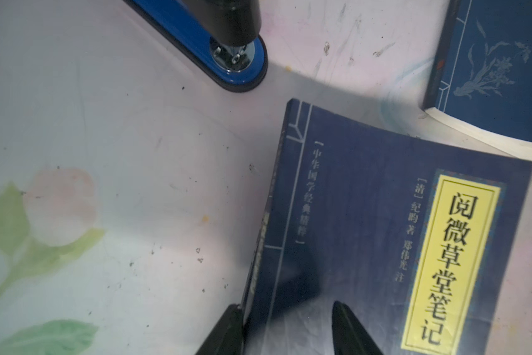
Input: Reading the picture upward from its lower edge, which comes last, the blue stapler seen at (x=235, y=63) or the top book seen at (x=368, y=220)?
Output: The blue stapler
Input: Does nudging the blue stapler seen at (x=235, y=63) toward the left edge of the picture mean closing in on the top book seen at (x=368, y=220) sideways?
Output: No
Input: Sharing only one half of the picture, left or right, which half would mostly leave out the top book seen at (x=368, y=220)?
Output: Left
